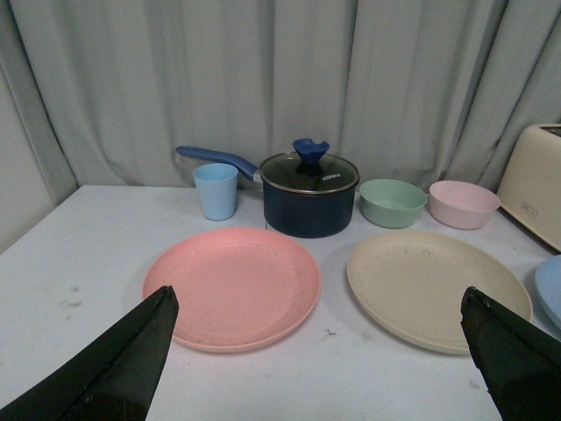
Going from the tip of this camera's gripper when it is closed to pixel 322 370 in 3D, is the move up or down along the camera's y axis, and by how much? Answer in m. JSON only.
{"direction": "down", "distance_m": 0.143}

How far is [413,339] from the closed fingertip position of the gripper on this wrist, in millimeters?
330

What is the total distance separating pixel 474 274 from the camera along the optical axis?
49.0 cm

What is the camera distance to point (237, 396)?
0.343 meters

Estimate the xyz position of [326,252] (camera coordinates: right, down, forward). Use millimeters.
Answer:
(73, 57, 554)

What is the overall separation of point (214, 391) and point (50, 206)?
1.665 feet

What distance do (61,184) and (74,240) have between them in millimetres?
168

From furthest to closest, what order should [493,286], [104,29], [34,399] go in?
[104,29]
[493,286]
[34,399]

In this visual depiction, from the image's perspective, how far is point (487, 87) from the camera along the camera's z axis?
0.586 metres

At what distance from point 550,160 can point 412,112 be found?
22.8 cm

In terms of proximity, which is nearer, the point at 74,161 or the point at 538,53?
the point at 538,53

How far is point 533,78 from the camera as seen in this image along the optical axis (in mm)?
578

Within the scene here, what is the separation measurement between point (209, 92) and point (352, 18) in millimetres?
256

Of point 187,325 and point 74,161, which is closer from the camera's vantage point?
point 187,325

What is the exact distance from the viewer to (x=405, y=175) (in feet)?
2.298

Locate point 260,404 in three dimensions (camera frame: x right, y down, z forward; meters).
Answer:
(-0.019, 0.183, 0.337)

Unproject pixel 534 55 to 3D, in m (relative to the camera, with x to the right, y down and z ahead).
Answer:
(0.407, -0.256, 0.555)

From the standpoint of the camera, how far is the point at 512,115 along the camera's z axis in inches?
24.40

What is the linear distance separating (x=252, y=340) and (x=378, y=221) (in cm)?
32.4

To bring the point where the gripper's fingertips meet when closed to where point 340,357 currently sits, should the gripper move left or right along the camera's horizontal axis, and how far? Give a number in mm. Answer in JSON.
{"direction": "right", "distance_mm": 57}

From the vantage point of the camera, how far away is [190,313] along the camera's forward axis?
433mm

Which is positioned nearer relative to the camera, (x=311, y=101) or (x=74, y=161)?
(x=311, y=101)

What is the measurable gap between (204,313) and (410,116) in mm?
483

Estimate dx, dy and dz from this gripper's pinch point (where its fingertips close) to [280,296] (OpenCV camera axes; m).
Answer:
(-0.009, 0.085, 0.358)

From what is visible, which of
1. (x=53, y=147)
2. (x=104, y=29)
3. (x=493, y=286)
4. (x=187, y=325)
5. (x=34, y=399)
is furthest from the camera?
(x=53, y=147)

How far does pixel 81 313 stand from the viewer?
433 millimetres

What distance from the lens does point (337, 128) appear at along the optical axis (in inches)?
24.99
